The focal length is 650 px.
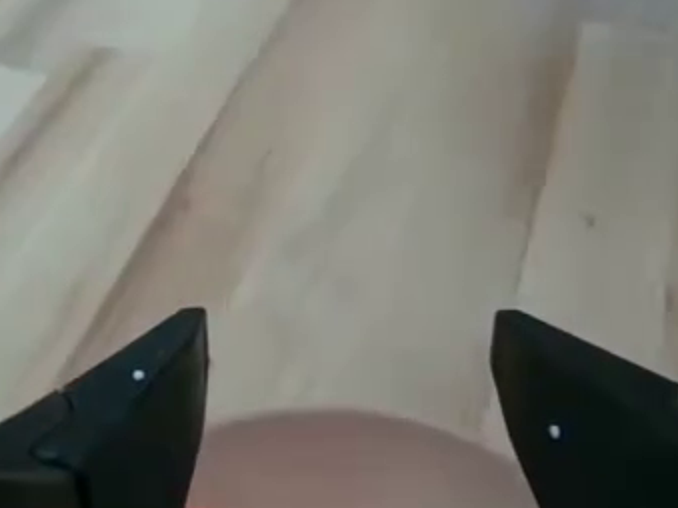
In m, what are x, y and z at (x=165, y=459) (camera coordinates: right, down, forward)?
(-0.022, 0.026, 0.081)

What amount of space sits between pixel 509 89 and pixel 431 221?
0.077 meters

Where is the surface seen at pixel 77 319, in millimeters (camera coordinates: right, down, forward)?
(-94, 23, 226)

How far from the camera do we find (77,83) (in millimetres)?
292

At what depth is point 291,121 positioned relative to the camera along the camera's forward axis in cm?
27.2

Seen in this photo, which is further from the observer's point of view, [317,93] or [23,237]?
[317,93]

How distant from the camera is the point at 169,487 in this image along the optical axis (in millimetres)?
84

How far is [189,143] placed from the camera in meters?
0.268

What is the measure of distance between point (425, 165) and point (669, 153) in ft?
0.302

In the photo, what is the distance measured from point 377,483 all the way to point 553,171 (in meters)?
0.134

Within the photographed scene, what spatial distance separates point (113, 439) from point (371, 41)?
0.859ft

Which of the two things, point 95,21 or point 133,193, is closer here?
point 133,193

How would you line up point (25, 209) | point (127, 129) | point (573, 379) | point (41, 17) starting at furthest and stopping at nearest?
point (41, 17) → point (127, 129) → point (25, 209) → point (573, 379)

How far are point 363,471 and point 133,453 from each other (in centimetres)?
13.5

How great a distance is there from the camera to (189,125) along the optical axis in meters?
0.274

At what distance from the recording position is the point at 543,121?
265 mm

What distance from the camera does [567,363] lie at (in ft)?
0.282

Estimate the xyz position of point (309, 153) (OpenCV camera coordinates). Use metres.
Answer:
(-0.013, -0.041, 0.262)

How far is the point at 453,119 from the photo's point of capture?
0.880 ft

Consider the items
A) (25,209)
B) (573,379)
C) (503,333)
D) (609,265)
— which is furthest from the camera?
(25,209)

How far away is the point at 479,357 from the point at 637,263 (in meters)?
0.066

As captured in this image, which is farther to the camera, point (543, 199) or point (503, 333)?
point (543, 199)

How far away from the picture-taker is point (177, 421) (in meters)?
0.085
